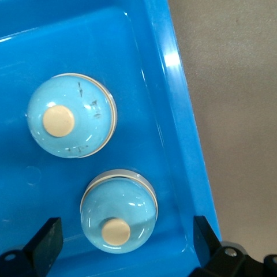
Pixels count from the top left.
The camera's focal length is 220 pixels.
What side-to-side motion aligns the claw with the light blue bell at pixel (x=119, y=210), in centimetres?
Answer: left 0.6
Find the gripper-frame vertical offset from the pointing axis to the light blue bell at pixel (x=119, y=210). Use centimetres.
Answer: up 0.9
